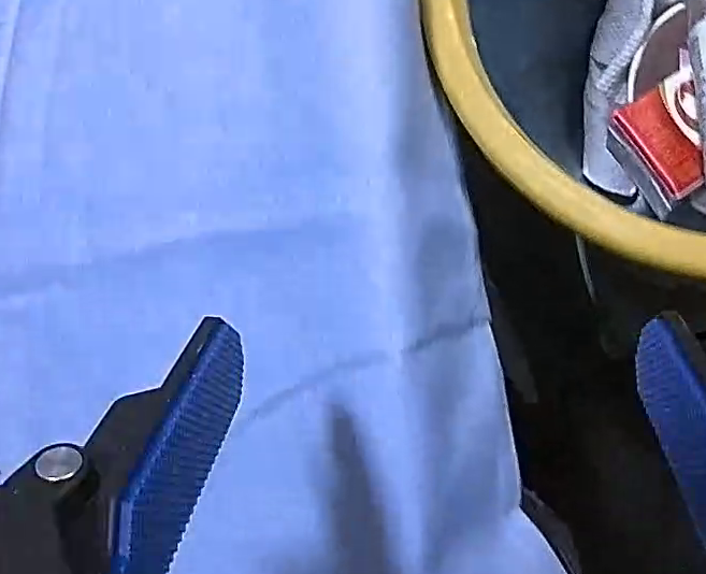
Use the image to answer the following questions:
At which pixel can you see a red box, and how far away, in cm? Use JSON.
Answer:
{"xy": [658, 138], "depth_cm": 27.5}

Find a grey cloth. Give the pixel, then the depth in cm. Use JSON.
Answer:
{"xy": [625, 15], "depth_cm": 31.8}

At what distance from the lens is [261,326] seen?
18.6 cm

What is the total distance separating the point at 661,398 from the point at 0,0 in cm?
32.9

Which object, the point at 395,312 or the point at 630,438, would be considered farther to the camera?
the point at 630,438

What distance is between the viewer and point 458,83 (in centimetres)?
21.1

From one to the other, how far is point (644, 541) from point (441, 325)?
0.740 metres

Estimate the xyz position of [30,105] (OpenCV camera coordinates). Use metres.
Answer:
(-0.138, -0.070, 0.248)

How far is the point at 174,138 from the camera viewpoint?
208 millimetres

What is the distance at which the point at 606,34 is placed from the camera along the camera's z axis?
34.0 cm

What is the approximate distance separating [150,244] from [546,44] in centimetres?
22.9

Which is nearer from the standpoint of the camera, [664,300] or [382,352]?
[382,352]

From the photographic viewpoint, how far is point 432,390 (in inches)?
6.96

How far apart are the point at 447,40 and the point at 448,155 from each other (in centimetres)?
4.3

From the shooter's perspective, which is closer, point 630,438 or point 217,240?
point 217,240

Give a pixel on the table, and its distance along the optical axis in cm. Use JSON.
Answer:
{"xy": [221, 99], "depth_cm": 20.1}

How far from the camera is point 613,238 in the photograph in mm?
189

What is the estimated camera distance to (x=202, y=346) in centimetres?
10.8

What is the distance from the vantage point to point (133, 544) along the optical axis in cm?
7.5

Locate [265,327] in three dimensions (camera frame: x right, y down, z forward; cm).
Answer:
(-2.4, 1.2, 18.5)
